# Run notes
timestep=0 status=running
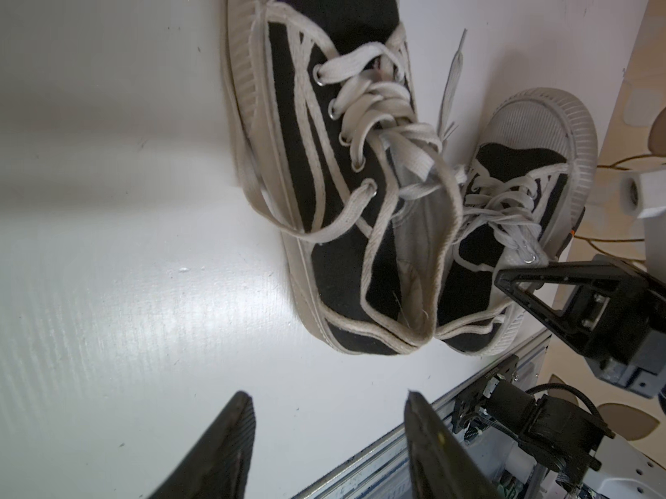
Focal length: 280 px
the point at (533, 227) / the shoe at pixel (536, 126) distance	3.3 inches.
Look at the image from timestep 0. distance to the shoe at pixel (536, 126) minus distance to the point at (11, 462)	4.2 inches.
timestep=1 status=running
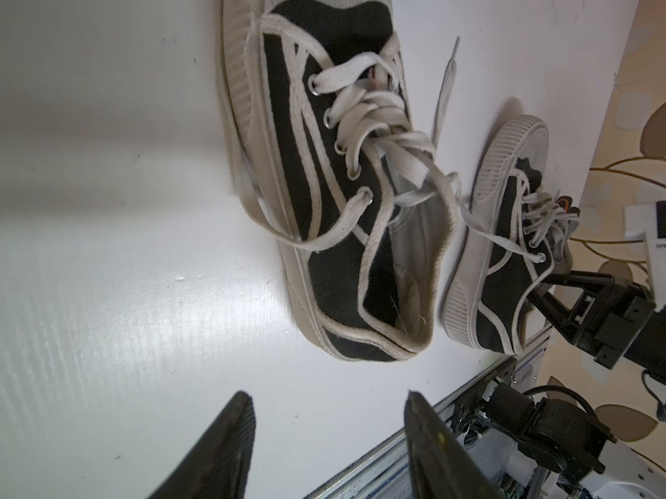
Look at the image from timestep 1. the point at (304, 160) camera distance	5.0 inches.
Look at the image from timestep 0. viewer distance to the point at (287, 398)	9.1 inches.
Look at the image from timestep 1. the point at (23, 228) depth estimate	4.6 inches.
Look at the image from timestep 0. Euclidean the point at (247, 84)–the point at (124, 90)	2.1 inches.
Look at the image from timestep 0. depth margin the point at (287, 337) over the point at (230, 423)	5.4 inches.
